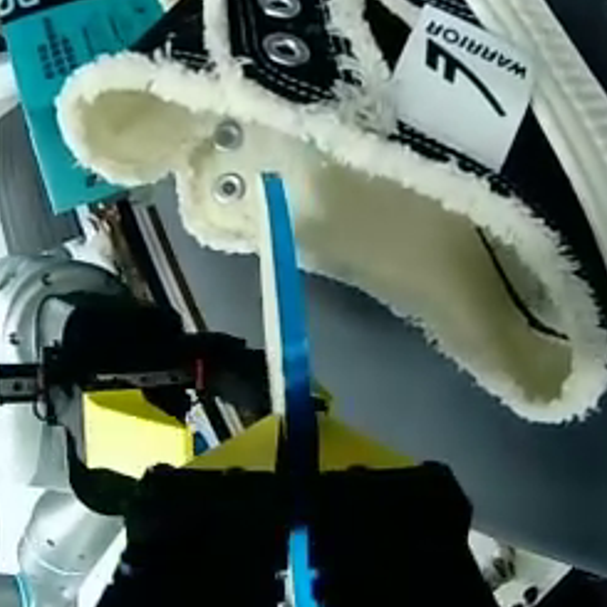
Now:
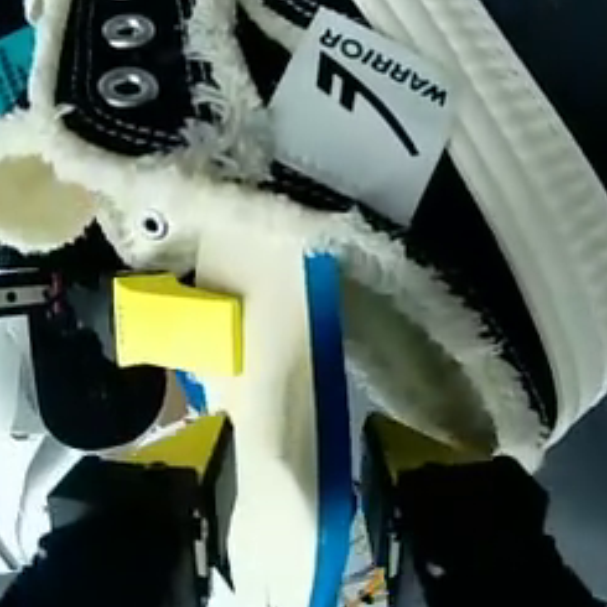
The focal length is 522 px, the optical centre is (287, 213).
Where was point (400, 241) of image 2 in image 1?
[492, 181]
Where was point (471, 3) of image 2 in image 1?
[543, 8]
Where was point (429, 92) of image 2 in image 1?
[513, 68]
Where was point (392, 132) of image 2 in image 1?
[485, 99]
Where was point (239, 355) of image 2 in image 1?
moved
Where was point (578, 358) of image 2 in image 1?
out of view
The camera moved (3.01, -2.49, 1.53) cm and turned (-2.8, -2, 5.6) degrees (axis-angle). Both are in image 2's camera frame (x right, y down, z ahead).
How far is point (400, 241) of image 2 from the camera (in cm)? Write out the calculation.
In image 1: (492, 181)
Lens distortion: too large to triangulate
Estimated depth ≈ 9.5 cm
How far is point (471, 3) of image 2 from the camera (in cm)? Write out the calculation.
In image 1: (543, 8)
Lens distortion: too large to triangulate
Estimated depth ≈ 11.1 cm
